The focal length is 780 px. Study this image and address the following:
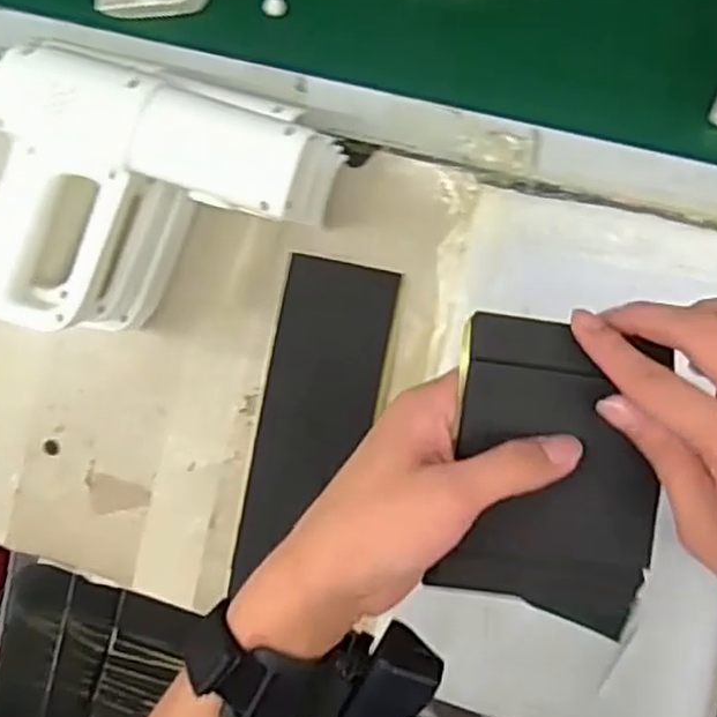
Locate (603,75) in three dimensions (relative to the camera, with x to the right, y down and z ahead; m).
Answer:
(0.243, -0.282, 0.762)

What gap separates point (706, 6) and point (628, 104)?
109mm

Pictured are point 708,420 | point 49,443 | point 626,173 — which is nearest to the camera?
point 708,420

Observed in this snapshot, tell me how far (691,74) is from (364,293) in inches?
16.17

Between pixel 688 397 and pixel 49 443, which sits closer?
pixel 688 397

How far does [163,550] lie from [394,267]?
0.30 m

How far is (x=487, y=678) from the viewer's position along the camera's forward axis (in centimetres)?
61.4

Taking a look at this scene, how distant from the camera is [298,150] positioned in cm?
48.8

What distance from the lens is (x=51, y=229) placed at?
20.98 inches

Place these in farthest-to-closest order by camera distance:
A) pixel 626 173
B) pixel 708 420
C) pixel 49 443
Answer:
pixel 49 443, pixel 626 173, pixel 708 420

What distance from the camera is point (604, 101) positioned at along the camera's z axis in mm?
776

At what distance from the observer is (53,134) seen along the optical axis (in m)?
0.51

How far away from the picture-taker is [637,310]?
1.076 ft

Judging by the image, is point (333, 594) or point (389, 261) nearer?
point (333, 594)

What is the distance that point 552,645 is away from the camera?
0.61 m

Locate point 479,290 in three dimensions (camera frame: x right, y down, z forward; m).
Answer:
(0.094, -0.054, 0.604)

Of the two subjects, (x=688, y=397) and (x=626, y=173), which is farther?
(x=626, y=173)

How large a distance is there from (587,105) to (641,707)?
1.792ft

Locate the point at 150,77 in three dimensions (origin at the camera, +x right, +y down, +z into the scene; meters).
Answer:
(-0.128, -0.174, 0.478)

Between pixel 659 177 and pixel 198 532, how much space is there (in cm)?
46.4

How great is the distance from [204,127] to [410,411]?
257 mm

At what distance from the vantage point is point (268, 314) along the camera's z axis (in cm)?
63.2

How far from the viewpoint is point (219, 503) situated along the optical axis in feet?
2.16
